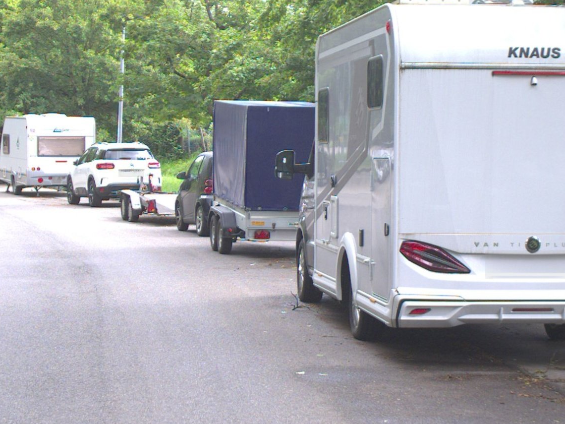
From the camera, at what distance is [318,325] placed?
16.1m

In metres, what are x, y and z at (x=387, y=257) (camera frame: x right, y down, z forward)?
(0.84, 0.36, 13.71)

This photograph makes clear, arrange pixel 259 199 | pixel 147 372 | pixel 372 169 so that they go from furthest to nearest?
pixel 259 199 > pixel 372 169 > pixel 147 372

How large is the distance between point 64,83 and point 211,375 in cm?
5088

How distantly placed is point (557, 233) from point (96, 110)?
50.0 metres

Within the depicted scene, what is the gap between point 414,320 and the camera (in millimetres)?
12797

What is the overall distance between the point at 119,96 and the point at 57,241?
32354mm

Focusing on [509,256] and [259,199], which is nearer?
[509,256]

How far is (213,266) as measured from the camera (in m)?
23.1

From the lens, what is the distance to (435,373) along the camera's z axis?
1276 cm

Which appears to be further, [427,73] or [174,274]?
[174,274]

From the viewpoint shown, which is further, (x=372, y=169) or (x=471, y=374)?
(x=372, y=169)

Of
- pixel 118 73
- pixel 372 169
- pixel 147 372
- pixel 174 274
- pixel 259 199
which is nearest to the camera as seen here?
pixel 147 372

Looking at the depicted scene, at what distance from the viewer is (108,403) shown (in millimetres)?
10758

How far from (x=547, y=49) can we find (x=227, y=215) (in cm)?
1434

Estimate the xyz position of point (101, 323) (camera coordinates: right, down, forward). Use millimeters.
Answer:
(-1705, 1043, 16004)

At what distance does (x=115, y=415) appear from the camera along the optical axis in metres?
10.4

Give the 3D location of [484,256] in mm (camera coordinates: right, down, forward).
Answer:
(1527, 331, 12869)

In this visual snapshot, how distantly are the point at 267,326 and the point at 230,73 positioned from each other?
26.5m

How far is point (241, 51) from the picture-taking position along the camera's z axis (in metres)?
40.9

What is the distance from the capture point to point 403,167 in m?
12.9

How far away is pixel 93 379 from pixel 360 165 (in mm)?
4053

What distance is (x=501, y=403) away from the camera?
37.3 feet
